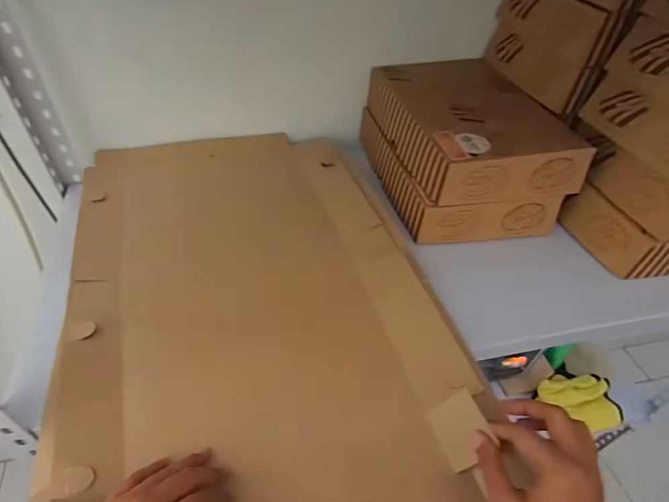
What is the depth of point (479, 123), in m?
0.533
